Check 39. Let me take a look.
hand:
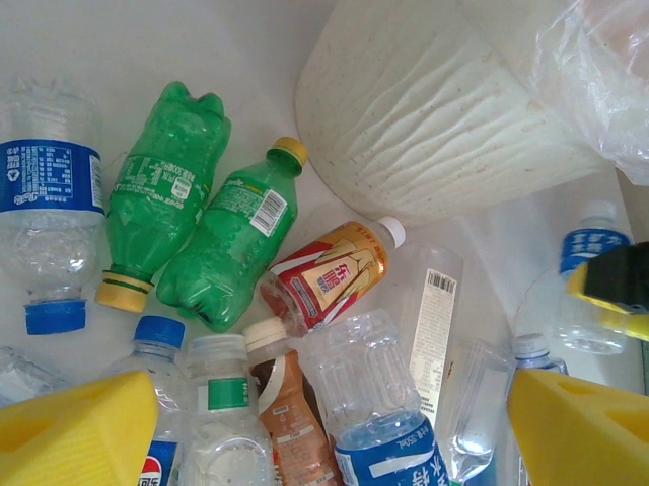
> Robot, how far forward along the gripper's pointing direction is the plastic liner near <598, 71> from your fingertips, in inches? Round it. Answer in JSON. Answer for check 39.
{"estimate_in": 4}
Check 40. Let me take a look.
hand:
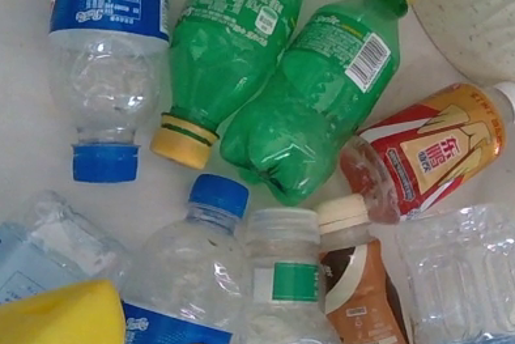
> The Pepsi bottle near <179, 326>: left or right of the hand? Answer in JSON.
{"estimate": "left"}
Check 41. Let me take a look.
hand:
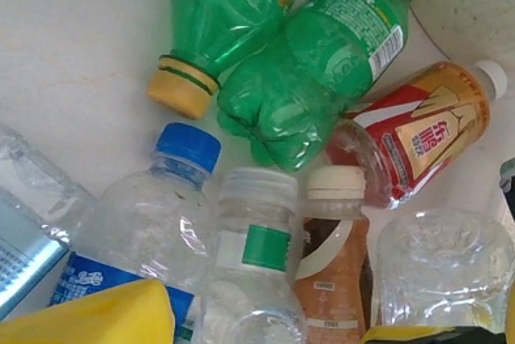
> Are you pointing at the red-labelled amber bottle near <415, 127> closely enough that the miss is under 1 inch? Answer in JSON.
{"estimate": false}
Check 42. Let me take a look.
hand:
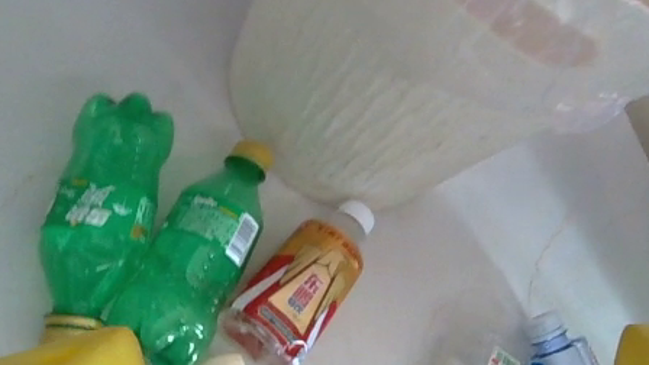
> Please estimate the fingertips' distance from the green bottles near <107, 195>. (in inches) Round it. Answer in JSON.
{"estimate_in": 11}
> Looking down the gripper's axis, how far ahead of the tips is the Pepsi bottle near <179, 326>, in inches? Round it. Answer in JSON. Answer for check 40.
{"estimate_in": 4}
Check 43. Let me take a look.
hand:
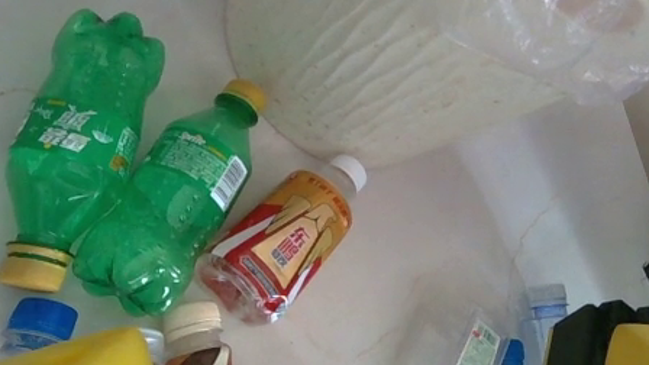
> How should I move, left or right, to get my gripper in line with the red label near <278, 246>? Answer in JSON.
{"estimate": "left"}
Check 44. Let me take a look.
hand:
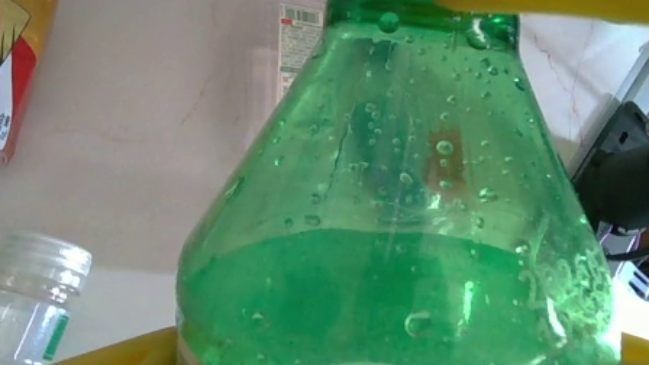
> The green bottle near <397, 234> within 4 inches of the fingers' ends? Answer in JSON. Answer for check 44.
{"estimate": true}
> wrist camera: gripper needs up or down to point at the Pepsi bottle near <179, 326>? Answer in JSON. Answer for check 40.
{"estimate": "down"}
